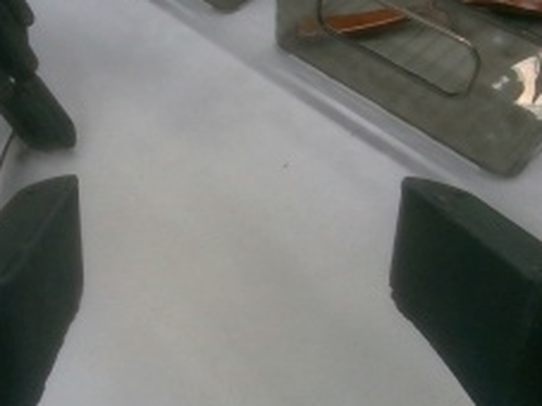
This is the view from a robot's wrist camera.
<question>From this vantage point, how far off is the spot at pixel [115, 72]? In cm, please. Round it.</question>
<answer>About 30 cm</answer>
<question>how far away is the spot at pixel [411, 192] from the camera in this shot
In cm, please. Round it.</question>
<answer>About 10 cm</answer>
<question>Compare the depth of the spot at pixel [502, 120] and the spot at pixel [115, 132]; which is closer to the camera?</question>
<answer>The spot at pixel [502, 120]</answer>
<question>What's the depth to the spot at pixel [94, 111]? In cm, please. Round it.</question>
<answer>About 28 cm</answer>
